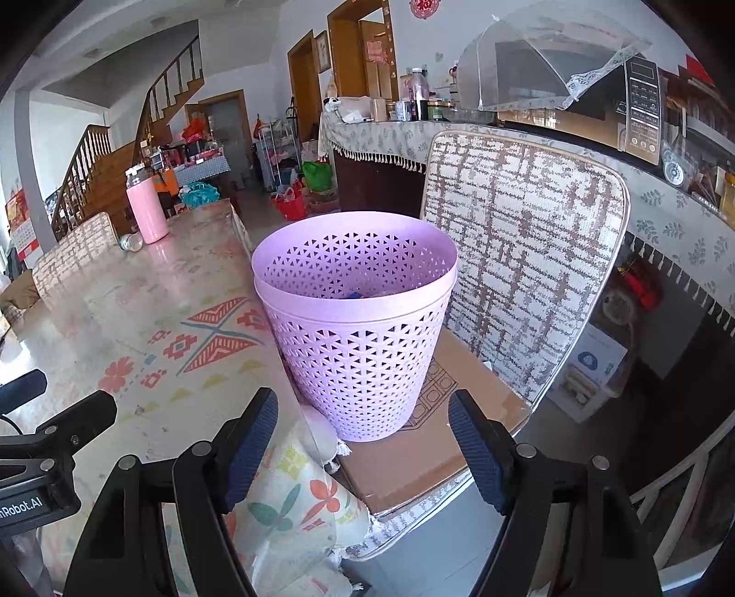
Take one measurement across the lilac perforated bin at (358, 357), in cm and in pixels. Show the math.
Actual size ≈ 17.7 cm
Edge pixels: (256, 289), (434, 346)
Size in pixels = √((434 - 256)² + (346 - 289)²) = 187 px
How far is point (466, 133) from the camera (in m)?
0.432
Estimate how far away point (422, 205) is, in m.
0.580
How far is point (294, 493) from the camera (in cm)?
14.0
